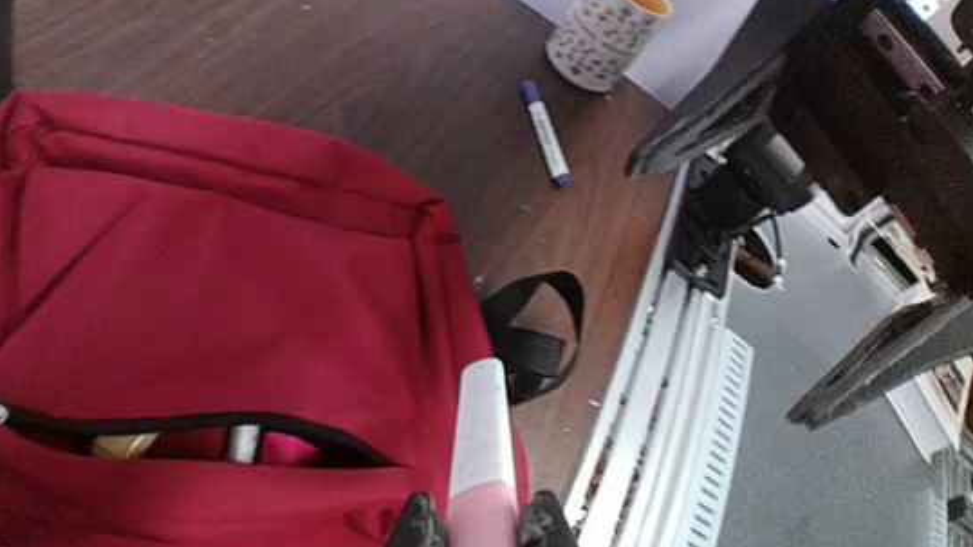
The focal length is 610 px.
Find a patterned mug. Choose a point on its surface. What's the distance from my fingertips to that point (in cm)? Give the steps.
Where the fingertips would meet: pixel (479, 520), depth ≈ 9.3 cm
Patterned mug: pixel (621, 8), depth ≈ 55.5 cm
Ahead = object depth − fingertip depth = 55.5 − 9.3 = 46.2 cm
Right of the fingertips ≈ 14.2 cm
Down from the fingertips ≈ -24.4 cm
Straight-line distance = √(ahead² + right² + down²) = √(46.2² + 14.2² + (-24.4)²) = 54.1 cm
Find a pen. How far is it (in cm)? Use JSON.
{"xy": [553, 152], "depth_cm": 53.3}
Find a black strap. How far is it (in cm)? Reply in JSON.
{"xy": [533, 354], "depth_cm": 35.4}
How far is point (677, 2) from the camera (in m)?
0.687
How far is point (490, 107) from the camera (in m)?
0.549
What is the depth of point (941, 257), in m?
0.155
